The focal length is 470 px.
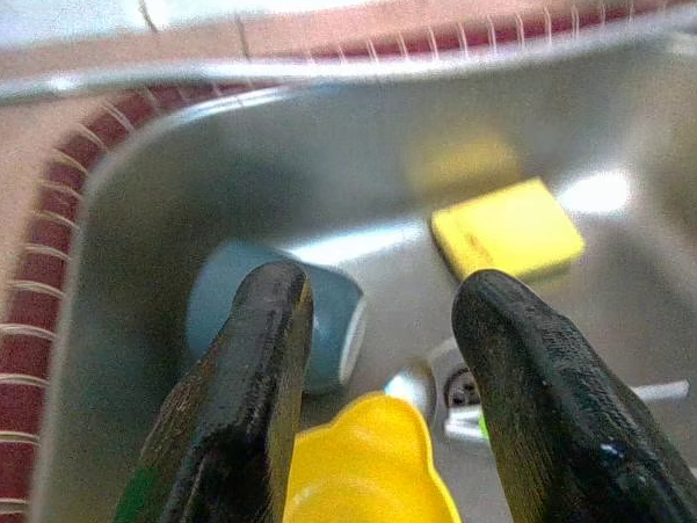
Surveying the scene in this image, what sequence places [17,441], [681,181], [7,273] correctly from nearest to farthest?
[17,441] < [7,273] < [681,181]

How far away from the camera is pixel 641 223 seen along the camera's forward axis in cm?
36.7

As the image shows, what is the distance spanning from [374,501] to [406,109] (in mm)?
226

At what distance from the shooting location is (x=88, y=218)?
221mm

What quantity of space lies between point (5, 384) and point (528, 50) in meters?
0.309

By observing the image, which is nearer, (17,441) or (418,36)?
(17,441)

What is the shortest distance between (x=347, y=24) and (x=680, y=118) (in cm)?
23.7

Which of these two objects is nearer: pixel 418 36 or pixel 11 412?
pixel 11 412

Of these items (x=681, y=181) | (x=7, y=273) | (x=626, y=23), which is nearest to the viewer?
(x=7, y=273)

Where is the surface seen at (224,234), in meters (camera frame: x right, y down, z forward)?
(-0.085, -0.018, 0.319)

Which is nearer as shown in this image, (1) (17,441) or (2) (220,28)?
(1) (17,441)

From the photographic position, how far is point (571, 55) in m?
0.290

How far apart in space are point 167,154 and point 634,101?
12.36 inches

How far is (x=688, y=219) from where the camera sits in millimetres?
341

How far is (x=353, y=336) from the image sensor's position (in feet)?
0.908

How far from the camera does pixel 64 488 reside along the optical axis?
0.153 m

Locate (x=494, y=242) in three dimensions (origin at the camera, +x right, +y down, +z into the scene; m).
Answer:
(0.110, -0.014, 0.351)

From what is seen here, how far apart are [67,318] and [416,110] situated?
22.7 cm

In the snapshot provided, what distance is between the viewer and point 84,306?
0.646 feet

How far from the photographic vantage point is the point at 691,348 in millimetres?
320

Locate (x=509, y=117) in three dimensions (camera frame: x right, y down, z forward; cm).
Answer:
(11.2, -10.0, 32.2)

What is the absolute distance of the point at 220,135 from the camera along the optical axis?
0.276 m

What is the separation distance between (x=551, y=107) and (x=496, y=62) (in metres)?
0.068
